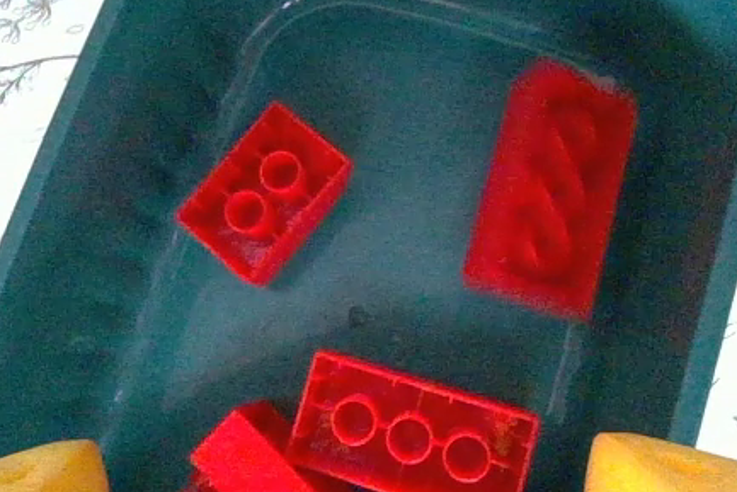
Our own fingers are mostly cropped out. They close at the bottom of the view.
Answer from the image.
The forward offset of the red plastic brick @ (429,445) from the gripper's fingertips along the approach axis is 0.07 m.
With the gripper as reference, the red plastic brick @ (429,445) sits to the right.
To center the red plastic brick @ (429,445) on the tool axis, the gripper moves 0.02 m right and 0.06 m down.
